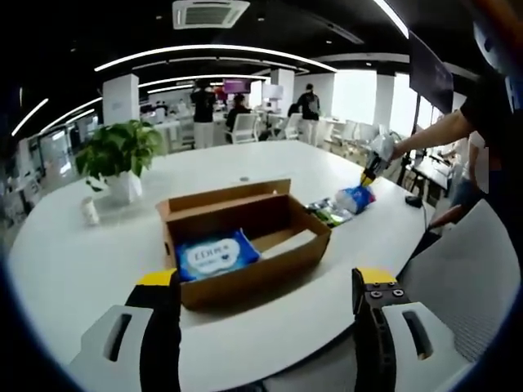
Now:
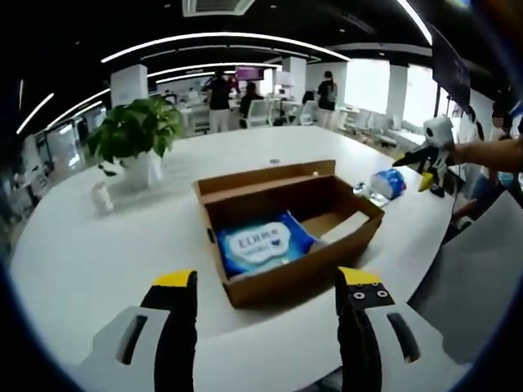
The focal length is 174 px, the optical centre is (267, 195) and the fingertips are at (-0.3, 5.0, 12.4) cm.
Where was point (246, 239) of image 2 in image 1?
[200, 253]
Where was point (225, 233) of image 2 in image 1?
[185, 246]
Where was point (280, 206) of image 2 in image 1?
[236, 223]
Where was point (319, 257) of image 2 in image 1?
[254, 271]
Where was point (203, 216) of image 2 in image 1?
[164, 233]
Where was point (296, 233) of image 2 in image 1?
[244, 249]
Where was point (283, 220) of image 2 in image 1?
[235, 236]
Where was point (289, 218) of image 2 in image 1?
[241, 235]
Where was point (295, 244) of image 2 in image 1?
[242, 259]
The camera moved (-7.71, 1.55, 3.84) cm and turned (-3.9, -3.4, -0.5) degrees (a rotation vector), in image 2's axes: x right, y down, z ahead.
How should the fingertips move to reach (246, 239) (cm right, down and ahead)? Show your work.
In image 1: (200, 253)
Lens distortion: too large to triangulate
Depth: about 29.7 cm
Right of the camera: about -3.6 cm
Down from the camera: about 7.7 cm
Offset = (right, down, depth) - fingertips = (-3.6, 7.7, 29.7) - (-0.3, 5.0, 12.4) = (-3.3, 2.7, 17.3) cm
Is that point where the fingertips would close? no
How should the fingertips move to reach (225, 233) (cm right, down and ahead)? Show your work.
In image 1: (185, 246)
Lens distortion: too large to triangulate
Depth: about 30.6 cm
Right of the camera: about -7.5 cm
Down from the camera: about 6.8 cm
Offset = (right, down, depth) - fingertips = (-7.5, 6.8, 30.6) - (-0.3, 5.0, 12.4) = (-7.2, 1.8, 18.2) cm
Is that point where the fingertips would close? no
